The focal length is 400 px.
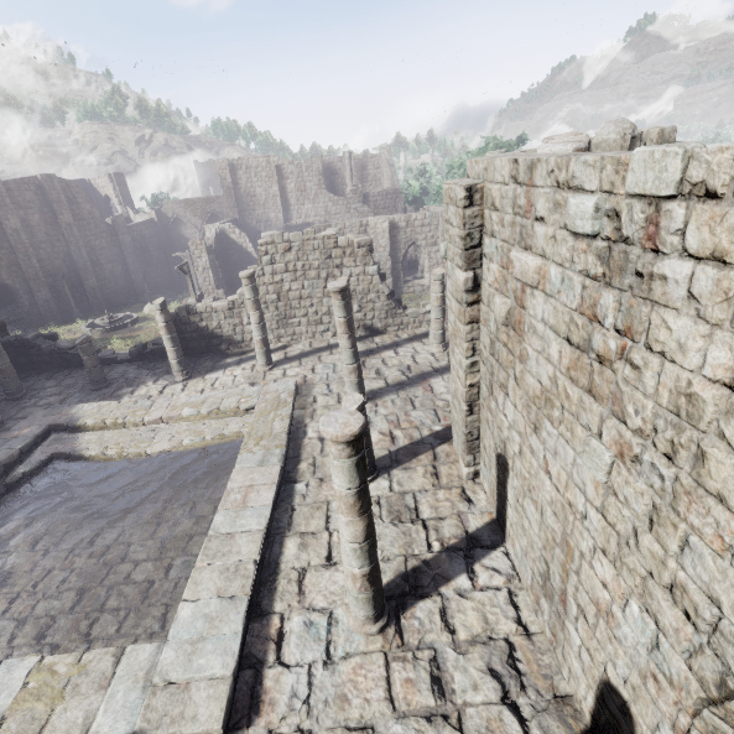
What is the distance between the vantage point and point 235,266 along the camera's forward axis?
124ft

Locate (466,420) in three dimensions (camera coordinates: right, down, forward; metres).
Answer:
(2.16, 1.16, 8.81)

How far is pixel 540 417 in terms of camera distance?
18.8ft

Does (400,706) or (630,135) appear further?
(630,135)

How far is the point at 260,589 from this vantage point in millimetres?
7425

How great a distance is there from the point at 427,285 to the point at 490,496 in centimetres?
2322

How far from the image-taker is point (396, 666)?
6199 millimetres

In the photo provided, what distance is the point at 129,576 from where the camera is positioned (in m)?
8.22

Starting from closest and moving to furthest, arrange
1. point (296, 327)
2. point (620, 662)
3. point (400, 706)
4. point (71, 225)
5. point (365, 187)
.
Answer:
1. point (620, 662)
2. point (400, 706)
3. point (296, 327)
4. point (71, 225)
5. point (365, 187)

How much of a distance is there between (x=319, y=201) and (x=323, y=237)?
105ft

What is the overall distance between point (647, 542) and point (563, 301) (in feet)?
8.65

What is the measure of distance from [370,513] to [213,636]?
135 inches

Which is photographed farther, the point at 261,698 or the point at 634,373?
the point at 261,698

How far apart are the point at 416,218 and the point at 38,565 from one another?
26641 mm

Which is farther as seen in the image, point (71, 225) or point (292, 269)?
point (71, 225)

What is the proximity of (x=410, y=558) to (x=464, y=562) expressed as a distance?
103 centimetres

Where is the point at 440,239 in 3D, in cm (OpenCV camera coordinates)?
(521, -924, 2853)

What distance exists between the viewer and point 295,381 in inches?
552

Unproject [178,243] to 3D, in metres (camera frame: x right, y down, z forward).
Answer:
(-21.82, -14.37, 44.88)

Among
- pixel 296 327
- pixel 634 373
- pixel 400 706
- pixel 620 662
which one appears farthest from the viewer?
pixel 296 327

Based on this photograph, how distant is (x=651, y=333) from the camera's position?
3507mm

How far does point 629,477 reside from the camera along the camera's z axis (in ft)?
13.2

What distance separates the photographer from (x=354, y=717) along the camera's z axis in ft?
18.6
